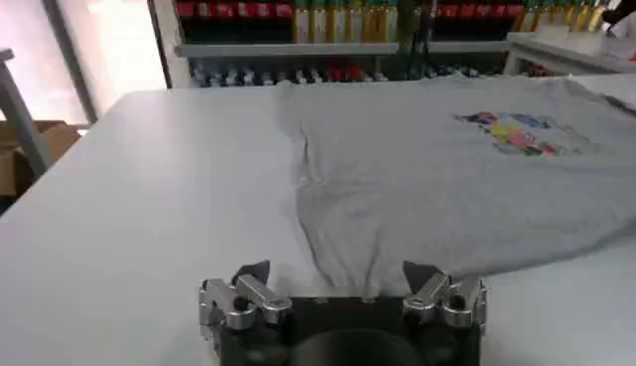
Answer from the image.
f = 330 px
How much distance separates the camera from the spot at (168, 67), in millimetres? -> Close to 1184 mm.
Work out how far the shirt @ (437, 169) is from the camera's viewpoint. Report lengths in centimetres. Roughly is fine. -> Depth: 37 cm.
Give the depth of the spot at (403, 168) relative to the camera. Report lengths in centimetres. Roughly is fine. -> That's 37 cm.
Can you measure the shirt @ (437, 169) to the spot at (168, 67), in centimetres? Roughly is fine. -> approx 114 cm
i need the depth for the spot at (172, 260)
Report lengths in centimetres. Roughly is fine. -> The camera is 25 cm from the spot at (172, 260).
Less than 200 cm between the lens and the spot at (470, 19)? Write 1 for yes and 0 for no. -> 1
